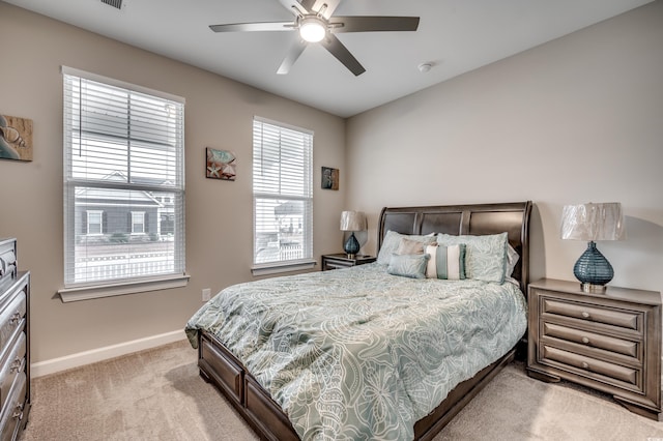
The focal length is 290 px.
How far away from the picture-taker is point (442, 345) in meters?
1.60

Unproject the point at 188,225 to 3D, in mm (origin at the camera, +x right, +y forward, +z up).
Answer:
(-1491, 3023, -48)

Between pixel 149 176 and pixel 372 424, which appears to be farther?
pixel 149 176

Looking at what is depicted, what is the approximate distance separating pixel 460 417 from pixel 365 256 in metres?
2.50

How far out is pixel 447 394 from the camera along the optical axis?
1.53 m

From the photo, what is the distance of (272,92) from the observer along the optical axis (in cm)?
368

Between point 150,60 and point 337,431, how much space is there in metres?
3.39

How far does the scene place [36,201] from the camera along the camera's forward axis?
7.52ft

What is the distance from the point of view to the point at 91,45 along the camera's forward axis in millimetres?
2504

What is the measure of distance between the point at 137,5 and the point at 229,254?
7.66 feet

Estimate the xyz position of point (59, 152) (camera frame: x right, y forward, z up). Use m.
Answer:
(-2.22, 2.38, 0.55)

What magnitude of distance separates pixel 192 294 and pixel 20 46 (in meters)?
2.46

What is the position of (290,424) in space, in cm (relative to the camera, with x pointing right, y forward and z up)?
(-19, 134, -94)

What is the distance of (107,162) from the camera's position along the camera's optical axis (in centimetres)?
259

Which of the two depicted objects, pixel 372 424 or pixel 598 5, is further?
pixel 598 5

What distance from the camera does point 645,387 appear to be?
184 centimetres

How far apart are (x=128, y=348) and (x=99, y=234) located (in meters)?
1.07

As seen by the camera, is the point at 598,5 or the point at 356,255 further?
the point at 356,255

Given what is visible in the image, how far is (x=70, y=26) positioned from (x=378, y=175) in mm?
3462

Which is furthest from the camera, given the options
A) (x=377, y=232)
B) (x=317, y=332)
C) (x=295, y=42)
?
(x=377, y=232)

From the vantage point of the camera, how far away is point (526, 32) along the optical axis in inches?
98.8

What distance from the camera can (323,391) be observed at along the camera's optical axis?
121cm

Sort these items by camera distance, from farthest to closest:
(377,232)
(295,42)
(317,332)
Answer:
(377,232), (295,42), (317,332)
